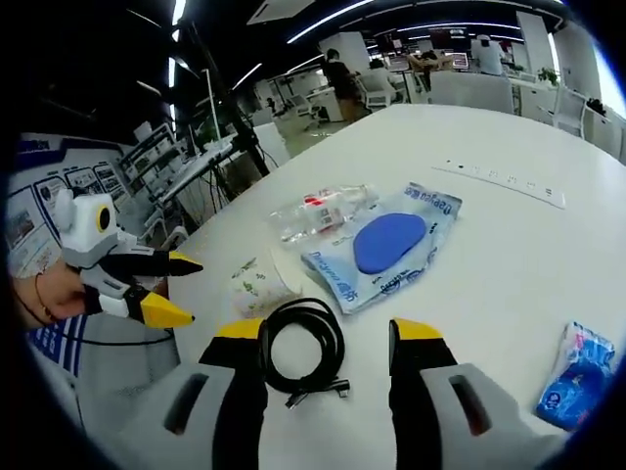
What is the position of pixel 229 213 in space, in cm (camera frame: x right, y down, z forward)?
(-25.9, -4.0, 52.4)

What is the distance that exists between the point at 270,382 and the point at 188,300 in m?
0.251

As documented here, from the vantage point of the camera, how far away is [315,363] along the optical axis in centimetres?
17.9

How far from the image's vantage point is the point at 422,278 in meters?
0.211

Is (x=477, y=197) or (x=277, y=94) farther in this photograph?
(x=277, y=94)

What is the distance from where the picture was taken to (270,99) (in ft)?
14.639

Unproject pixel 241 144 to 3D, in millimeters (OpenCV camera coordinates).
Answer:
(-283, -288, 624)

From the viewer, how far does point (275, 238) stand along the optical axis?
362 millimetres

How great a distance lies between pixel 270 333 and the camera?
0.710ft

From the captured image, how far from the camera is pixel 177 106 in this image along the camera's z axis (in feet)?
10.988

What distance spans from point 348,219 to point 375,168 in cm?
18.6

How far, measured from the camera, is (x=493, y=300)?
0.153m

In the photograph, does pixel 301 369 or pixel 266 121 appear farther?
pixel 266 121

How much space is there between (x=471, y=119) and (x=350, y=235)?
643 millimetres

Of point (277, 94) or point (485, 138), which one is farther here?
point (277, 94)

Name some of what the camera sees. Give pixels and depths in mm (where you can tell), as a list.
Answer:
- cable coil [305,348]
- cup [256,282]: 222 mm
- small blue packet [575,377]

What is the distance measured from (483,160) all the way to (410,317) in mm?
373

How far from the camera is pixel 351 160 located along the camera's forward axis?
0.502 m
